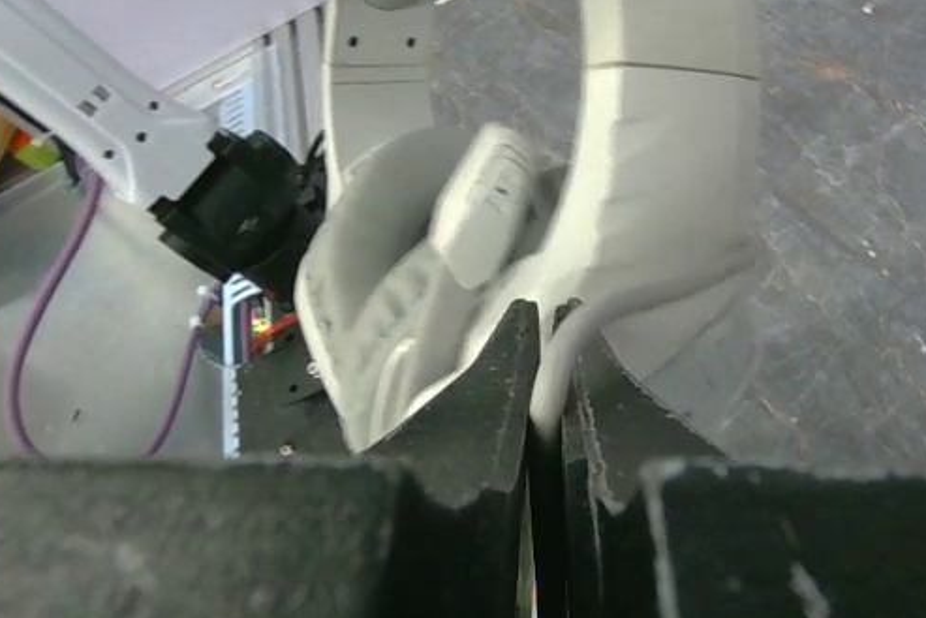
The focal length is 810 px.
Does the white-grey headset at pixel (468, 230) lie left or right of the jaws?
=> left
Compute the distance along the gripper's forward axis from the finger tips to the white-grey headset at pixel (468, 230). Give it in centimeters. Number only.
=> 1.9
